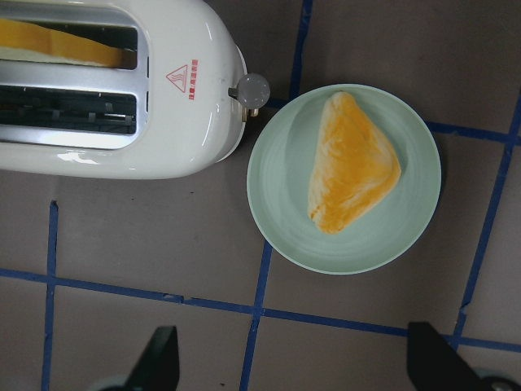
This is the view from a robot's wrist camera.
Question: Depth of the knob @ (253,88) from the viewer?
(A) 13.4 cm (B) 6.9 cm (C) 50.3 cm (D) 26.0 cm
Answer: (D)

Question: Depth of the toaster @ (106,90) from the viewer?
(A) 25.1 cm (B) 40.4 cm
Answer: (A)

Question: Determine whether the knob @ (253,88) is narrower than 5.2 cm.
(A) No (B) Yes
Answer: (B)

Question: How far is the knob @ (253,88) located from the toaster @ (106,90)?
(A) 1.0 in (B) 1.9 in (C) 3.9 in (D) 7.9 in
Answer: (C)

